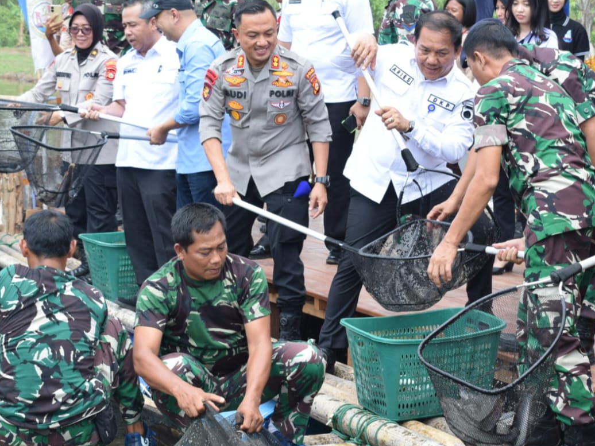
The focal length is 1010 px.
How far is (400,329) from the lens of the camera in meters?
4.71

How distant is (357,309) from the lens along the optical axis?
5.65m

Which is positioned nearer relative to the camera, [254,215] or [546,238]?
[546,238]

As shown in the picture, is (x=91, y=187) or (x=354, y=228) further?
(x=91, y=187)

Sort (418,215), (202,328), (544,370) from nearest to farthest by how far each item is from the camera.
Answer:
(544,370)
(202,328)
(418,215)

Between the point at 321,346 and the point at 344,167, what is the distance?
1152 millimetres

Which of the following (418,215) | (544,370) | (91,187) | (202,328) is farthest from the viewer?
(91,187)

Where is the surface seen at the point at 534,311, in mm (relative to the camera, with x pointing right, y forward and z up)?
(875, 3684, -326)

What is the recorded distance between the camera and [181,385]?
3.68 meters

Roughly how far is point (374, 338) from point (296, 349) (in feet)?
1.27

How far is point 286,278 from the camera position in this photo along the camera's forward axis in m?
5.38

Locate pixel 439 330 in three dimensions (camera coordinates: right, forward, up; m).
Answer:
(0.51, 3.59, -0.39)

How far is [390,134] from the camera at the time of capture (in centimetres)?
482

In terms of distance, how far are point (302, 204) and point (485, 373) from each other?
1562 millimetres

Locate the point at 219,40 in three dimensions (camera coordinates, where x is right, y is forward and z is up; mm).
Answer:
(-441, 5718, 1035)

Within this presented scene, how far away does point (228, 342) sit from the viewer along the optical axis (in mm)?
4106

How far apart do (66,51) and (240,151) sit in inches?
89.2

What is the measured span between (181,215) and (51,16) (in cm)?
453

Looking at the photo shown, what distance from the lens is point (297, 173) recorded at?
17.3 ft

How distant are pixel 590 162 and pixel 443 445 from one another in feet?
4.23

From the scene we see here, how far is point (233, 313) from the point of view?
405 cm

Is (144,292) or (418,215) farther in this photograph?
(418,215)

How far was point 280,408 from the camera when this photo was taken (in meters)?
4.05
